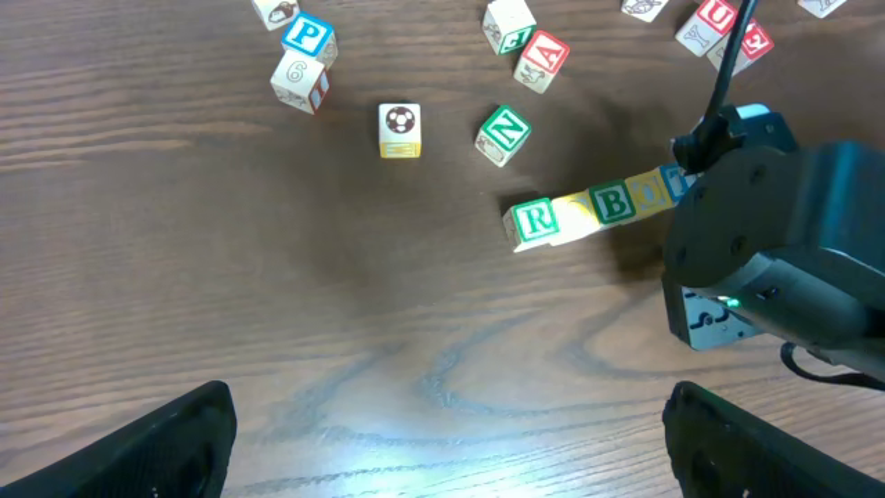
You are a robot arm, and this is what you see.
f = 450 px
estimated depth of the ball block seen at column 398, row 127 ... 32.3 cm
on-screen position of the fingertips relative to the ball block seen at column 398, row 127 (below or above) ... below
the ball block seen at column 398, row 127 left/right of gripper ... left
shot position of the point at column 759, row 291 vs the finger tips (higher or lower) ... higher
